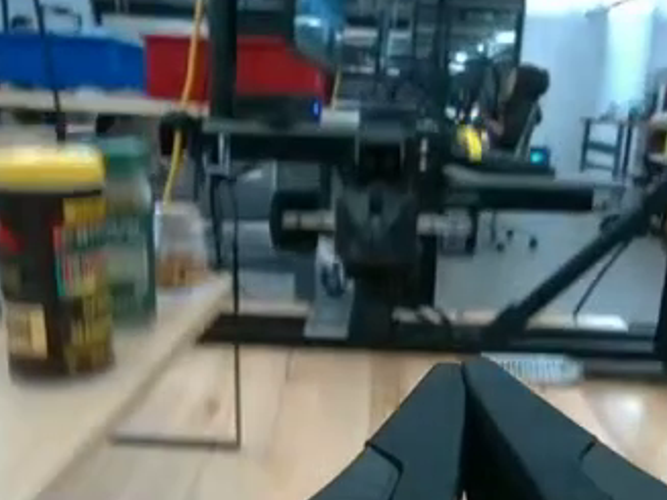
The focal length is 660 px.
what is distance of the point at column 488, row 364 to the camera
(a) 17in
(b) 4in
(c) 8in
b
The point at column 425, row 131 or the point at column 190, row 313, farther from camera?
(a) the point at column 425, row 131
(b) the point at column 190, row 313
a
Compute the depth of the point at column 294, row 133 in camera coordinates.
(a) 52in
(b) 33in
a
